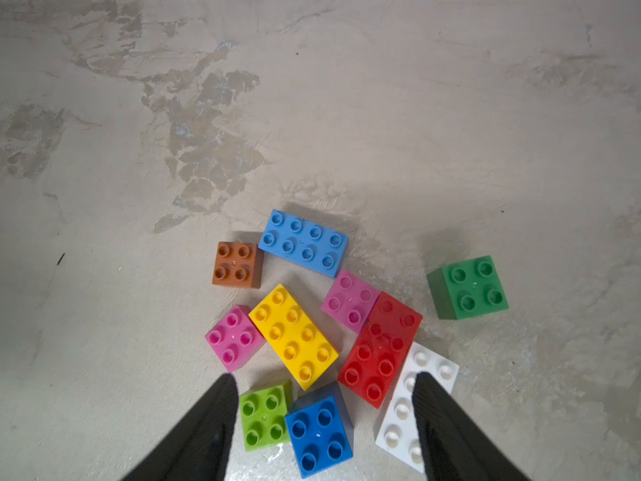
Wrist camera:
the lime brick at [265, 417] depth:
18.5 cm
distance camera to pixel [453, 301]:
16.9 cm
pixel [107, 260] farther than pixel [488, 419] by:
6.5 cm
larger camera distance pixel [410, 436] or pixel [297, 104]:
pixel [297, 104]
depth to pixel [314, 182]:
24.3 cm
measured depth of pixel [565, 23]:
24.7 cm
